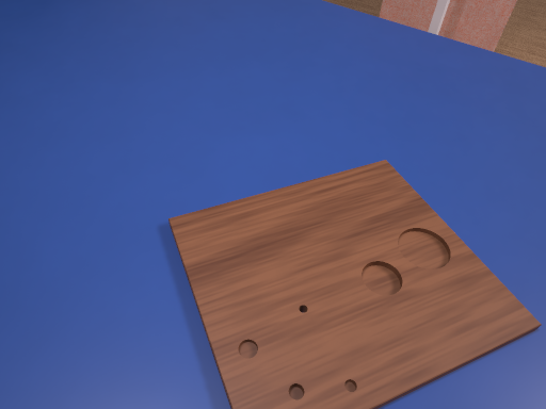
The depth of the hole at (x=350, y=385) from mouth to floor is 0.4 centimetres.
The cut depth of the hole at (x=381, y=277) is 0.5 centimetres.
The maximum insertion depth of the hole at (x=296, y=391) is 0.5 centimetres.
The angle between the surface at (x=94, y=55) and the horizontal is 0 degrees.
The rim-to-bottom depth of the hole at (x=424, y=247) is 0.4 centimetres.
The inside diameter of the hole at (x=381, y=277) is 2.9 centimetres.
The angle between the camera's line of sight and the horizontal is 46 degrees.
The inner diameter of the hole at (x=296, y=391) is 0.9 centimetres.
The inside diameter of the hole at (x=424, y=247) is 3.9 centimetres.
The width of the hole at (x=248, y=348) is 1.2 centimetres.
